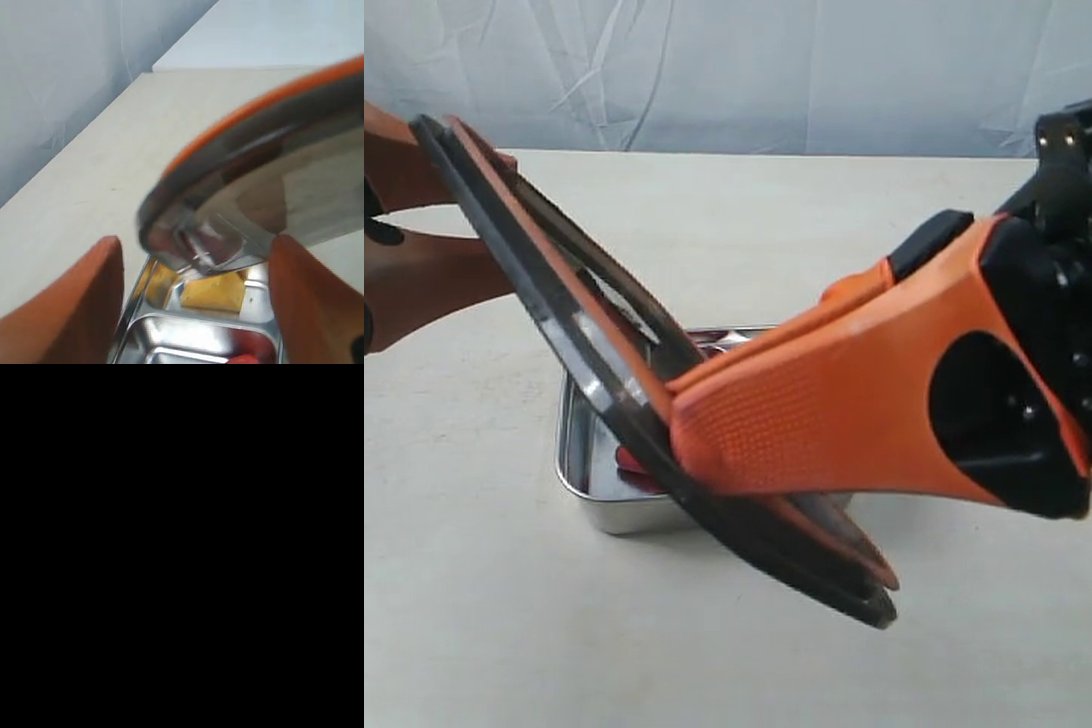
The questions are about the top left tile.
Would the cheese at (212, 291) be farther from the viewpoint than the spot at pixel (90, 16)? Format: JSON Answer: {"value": false}
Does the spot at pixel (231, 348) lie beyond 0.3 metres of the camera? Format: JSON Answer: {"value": true}
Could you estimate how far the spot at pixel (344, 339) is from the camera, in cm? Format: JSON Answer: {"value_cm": 6.7}
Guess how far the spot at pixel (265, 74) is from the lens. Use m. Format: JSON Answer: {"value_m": 0.864}
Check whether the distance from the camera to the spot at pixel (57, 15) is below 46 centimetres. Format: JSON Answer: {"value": false}
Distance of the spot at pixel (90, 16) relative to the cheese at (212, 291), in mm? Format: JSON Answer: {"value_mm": 720}
